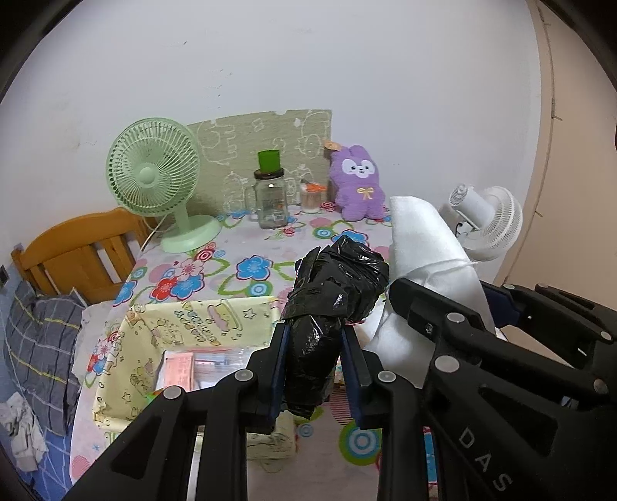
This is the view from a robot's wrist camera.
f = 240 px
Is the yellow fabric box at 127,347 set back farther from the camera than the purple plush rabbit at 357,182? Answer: No.
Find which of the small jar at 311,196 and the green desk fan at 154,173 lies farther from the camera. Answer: The small jar.
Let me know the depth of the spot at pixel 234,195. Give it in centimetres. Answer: ~65 cm.
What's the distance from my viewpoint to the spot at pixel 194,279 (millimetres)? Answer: ~433 mm.
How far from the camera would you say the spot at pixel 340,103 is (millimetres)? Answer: ~542 mm.
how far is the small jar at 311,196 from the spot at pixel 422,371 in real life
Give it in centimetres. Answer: ~57 cm.
